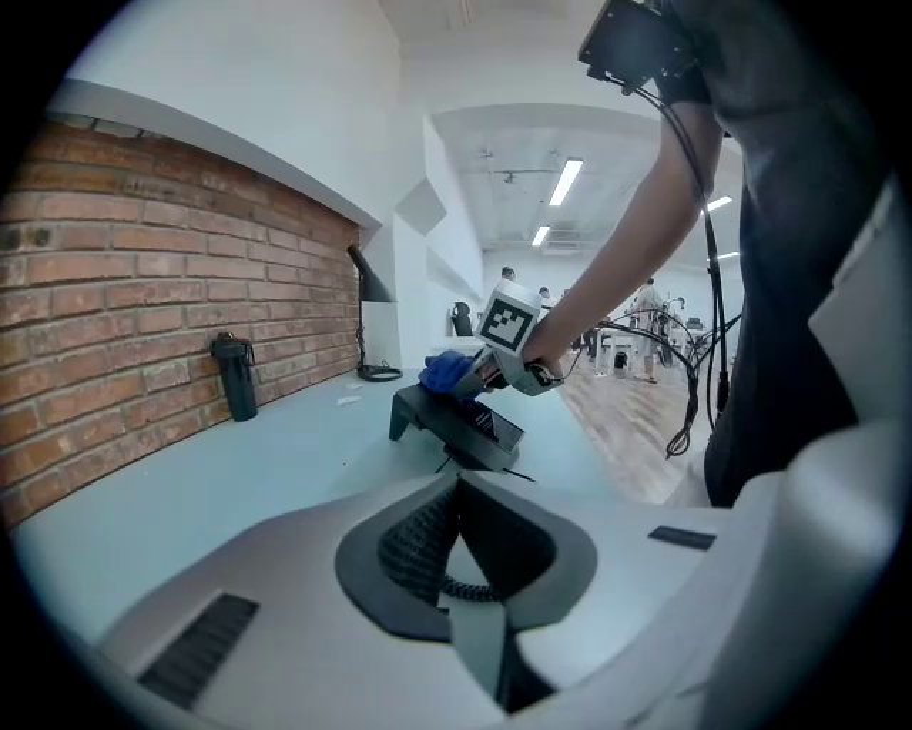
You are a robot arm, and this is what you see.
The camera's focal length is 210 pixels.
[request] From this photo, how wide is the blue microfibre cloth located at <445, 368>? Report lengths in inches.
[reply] 3.1 inches.
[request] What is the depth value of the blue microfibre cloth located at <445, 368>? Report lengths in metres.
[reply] 0.341 metres.
